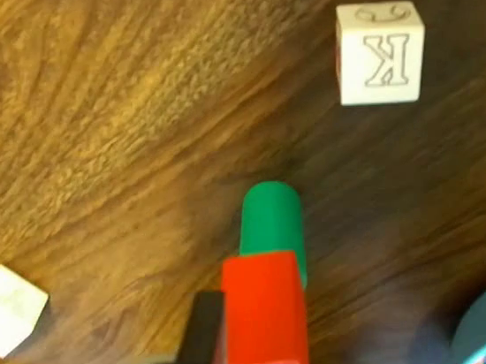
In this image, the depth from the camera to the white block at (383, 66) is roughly 9.6 inches.
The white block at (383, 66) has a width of 1.2 inches.
